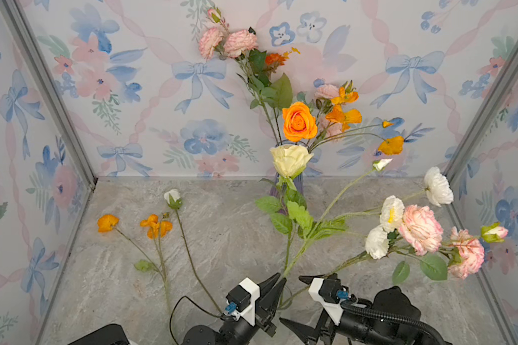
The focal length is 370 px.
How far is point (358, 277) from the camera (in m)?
1.007
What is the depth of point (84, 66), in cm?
96.7
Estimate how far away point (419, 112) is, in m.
1.065
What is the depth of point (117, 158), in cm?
120.9
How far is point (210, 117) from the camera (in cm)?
109.2
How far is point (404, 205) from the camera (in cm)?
55.6
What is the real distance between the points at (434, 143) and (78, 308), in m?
1.131
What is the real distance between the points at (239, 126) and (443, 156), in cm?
66.5
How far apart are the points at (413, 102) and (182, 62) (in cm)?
64.7
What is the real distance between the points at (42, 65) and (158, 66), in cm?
28.5
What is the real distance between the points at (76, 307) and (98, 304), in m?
0.055
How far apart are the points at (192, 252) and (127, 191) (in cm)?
32.9
